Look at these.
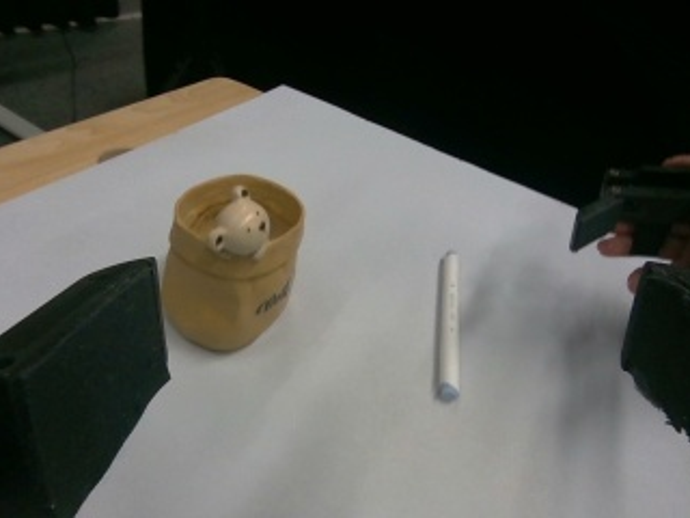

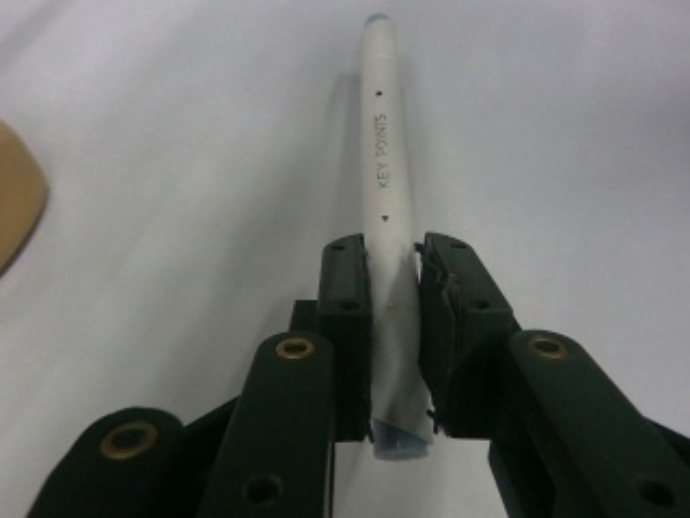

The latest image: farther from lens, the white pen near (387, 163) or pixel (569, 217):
pixel (569, 217)
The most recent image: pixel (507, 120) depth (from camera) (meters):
0.177
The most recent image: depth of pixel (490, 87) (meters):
0.184
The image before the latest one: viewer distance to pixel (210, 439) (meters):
0.243
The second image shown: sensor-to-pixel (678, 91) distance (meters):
0.186
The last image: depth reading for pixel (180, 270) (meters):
0.145
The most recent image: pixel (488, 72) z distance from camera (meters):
0.188
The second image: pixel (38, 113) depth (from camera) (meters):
0.173
